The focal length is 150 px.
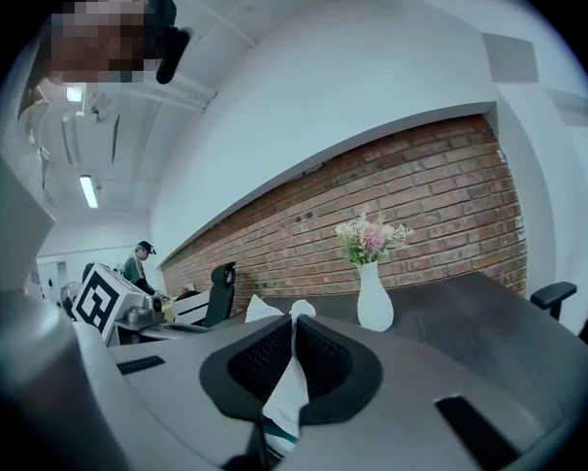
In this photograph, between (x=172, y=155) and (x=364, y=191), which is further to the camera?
(x=172, y=155)

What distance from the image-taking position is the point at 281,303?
2.585 feet

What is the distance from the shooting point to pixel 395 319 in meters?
0.346

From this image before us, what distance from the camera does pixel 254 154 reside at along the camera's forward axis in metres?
0.806

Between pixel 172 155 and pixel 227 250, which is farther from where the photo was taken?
pixel 172 155

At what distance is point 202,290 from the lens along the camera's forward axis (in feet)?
5.188

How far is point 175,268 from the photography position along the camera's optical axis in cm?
221.8

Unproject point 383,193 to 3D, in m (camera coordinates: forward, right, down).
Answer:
(0.582, 0.398, -0.190)

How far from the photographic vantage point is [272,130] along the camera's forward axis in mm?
729

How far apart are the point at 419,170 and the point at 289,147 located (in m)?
0.611

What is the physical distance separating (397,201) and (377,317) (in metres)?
0.488

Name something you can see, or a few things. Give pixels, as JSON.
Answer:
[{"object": "white sheet", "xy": [283, 390]}]

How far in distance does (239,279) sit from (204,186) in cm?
85.4

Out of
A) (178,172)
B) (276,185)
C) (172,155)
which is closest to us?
(276,185)

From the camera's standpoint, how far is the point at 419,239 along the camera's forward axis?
1.658ft

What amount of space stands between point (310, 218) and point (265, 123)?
2.082ft

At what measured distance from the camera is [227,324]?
0.614 metres

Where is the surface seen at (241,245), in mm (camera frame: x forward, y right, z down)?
(1094, -408, 73)
